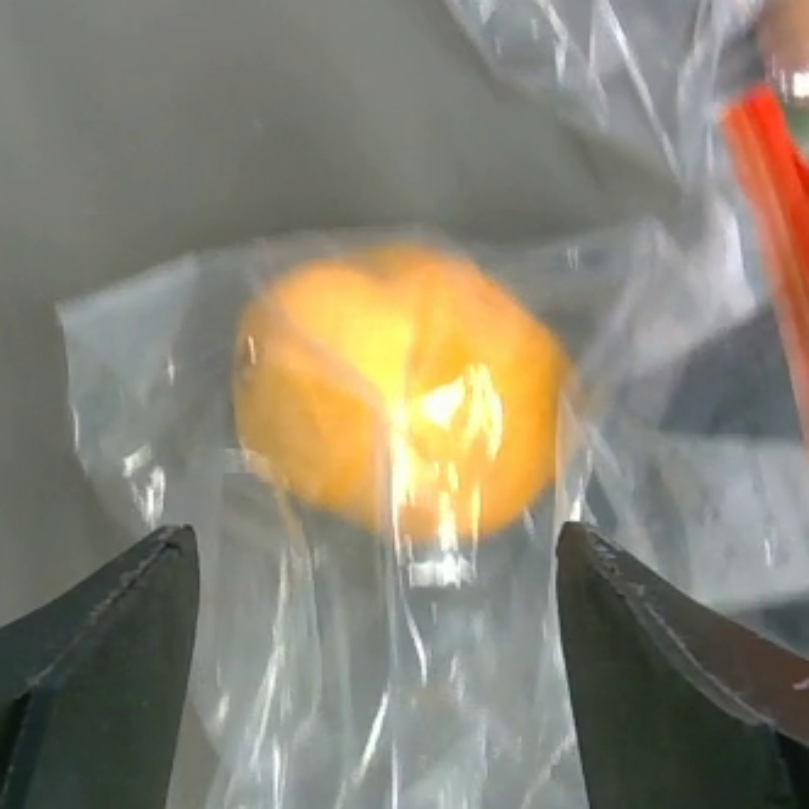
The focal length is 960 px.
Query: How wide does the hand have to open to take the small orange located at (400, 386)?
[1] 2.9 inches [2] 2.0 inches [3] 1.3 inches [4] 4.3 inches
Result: [1] 2.9 inches
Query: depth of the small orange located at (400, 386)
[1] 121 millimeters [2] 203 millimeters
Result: [2] 203 millimeters
